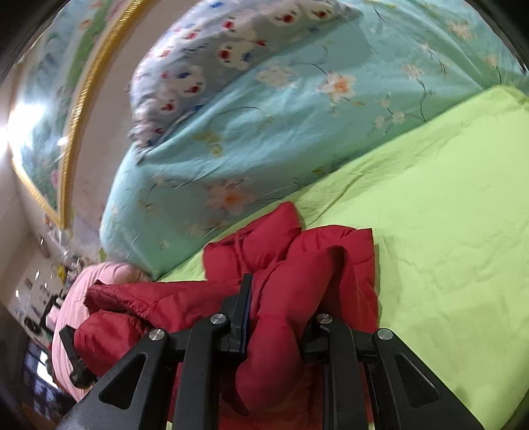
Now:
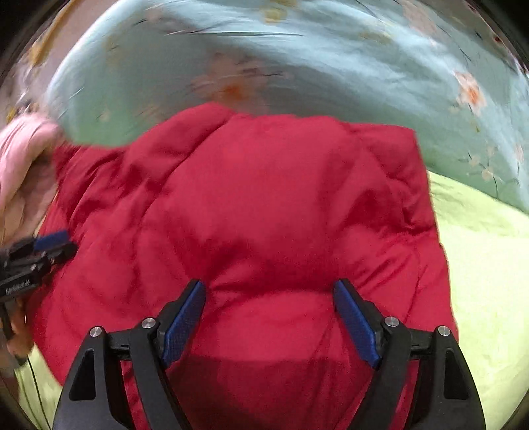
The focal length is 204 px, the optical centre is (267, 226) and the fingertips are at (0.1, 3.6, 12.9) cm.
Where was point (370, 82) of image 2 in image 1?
[282, 149]
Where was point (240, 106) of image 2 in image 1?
[239, 202]
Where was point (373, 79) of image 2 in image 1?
[282, 146]
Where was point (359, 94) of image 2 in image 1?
[283, 160]
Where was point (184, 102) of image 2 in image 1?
[211, 215]
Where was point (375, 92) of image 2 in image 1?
[289, 151]
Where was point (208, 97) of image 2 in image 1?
[221, 207]
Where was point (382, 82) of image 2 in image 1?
[287, 144]
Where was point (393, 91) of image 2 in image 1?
[296, 142]
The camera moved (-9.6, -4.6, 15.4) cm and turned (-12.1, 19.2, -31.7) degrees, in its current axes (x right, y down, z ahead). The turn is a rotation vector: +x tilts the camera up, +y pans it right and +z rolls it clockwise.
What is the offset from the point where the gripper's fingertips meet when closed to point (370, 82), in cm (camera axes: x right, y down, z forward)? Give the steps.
Match in image 1: (282, 149)
Lens distortion: too large to triangulate
Depth: about 14.8 cm
Right of the camera: about 10.3 cm
Down from the camera: about -14.5 cm
Offset = (right, down, depth) - fingertips = (10.3, -14.5, 14.8) - (0.1, 3.6, 12.9) = (10.2, -18.1, 1.9) cm
If I closed now, would that point be between the fingertips? no
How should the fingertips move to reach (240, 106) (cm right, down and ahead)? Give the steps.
Match in image 1: (239, 202)
Lens distortion: too large to triangulate
Depth: about 21.9 cm
Right of the camera: about -3.4 cm
Down from the camera: about -14.9 cm
Offset = (right, down, depth) - fingertips = (-3.4, -14.9, 21.9) - (0.1, 3.6, 12.9) = (-3.5, -18.5, 9.0) cm
If I closed now, would that point be between the fingertips? no
